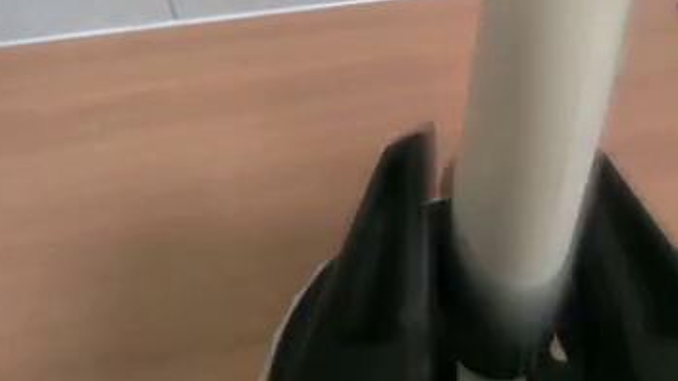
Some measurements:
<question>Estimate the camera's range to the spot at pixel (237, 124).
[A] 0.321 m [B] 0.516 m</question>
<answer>[B]</answer>
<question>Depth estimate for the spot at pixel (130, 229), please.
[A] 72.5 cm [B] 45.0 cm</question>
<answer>[B]</answer>
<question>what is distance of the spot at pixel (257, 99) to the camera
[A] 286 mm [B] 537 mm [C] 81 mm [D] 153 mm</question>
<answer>[B]</answer>
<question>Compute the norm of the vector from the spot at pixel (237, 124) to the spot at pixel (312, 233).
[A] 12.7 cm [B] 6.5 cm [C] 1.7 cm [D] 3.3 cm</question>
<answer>[A]</answer>
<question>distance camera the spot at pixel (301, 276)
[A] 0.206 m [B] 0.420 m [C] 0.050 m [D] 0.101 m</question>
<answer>[B]</answer>
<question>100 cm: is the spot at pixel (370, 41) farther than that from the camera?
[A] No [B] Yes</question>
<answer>[A]</answer>
